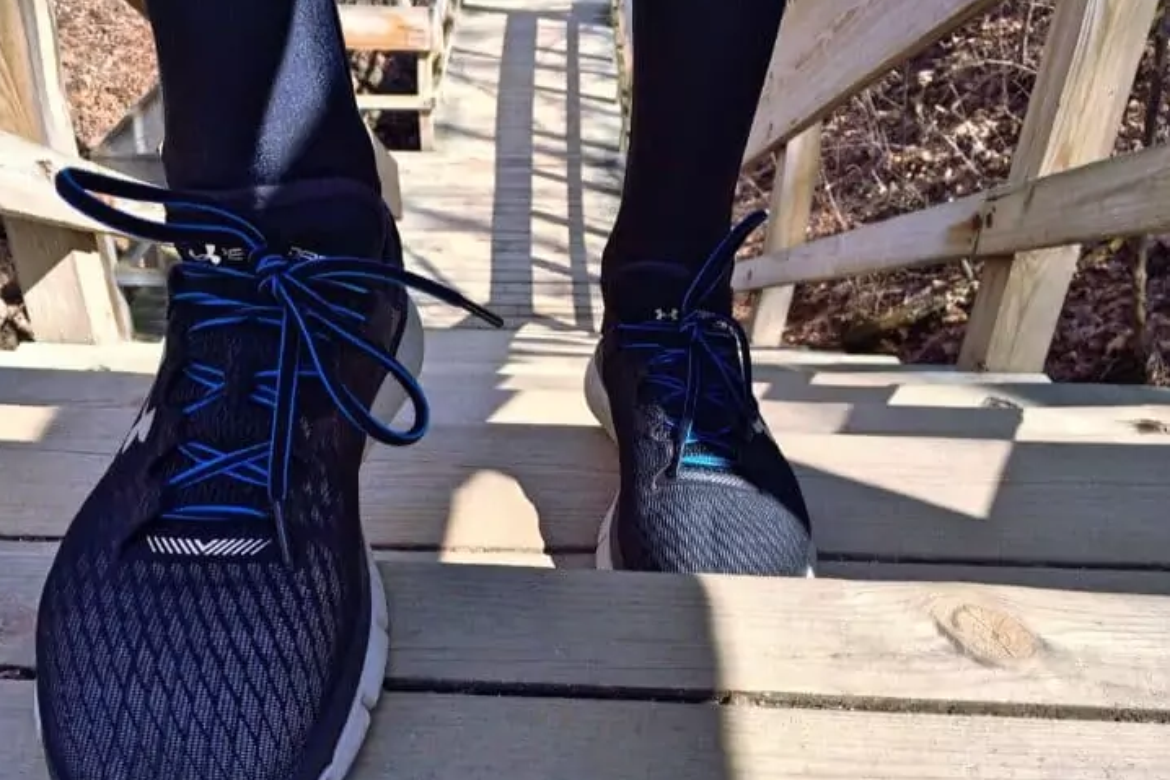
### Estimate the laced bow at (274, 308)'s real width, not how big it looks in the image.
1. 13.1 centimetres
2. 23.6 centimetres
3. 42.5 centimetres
1

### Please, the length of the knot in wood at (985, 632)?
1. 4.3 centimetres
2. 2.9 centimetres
1

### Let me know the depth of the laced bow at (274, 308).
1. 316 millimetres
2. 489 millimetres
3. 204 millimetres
2

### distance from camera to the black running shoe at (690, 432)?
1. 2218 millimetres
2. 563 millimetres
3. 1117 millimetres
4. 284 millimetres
2

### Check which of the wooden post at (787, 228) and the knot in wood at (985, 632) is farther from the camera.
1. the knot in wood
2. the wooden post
2

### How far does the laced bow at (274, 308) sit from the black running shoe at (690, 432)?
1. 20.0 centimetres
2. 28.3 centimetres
1

